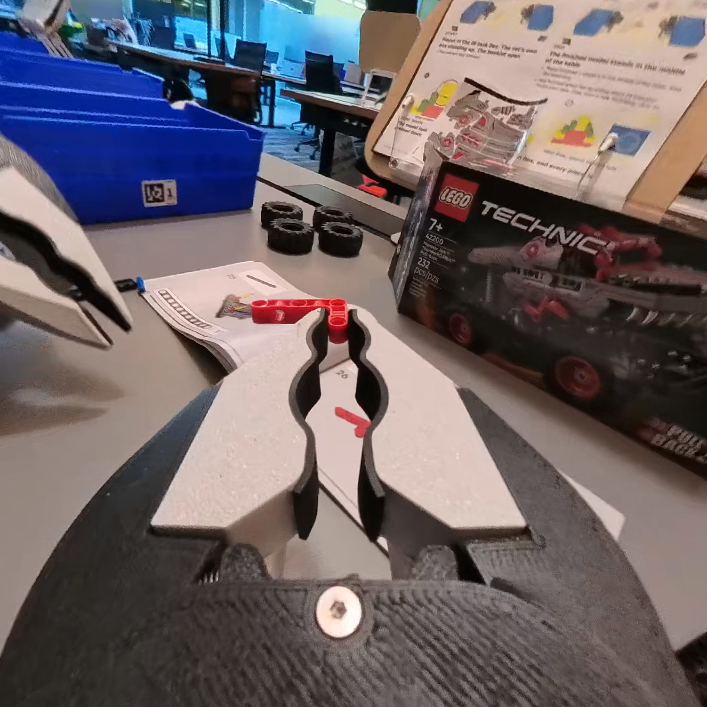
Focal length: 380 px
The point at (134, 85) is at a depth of 78.1 cm.
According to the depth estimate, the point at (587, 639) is 5.2 cm from the camera.
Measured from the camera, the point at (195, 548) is 6.0 cm away.
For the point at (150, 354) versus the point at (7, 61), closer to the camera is the point at (150, 354).
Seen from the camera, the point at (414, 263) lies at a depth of 34.9 cm.
